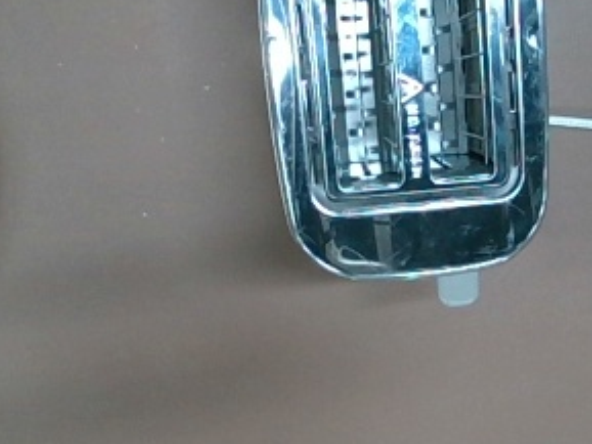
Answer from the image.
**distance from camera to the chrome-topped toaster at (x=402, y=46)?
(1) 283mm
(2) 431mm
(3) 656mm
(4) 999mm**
2

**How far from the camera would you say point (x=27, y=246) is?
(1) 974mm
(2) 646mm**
2

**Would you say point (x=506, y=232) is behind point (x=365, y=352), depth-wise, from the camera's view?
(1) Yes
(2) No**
2

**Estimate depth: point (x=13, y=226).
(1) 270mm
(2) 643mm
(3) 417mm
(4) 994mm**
2

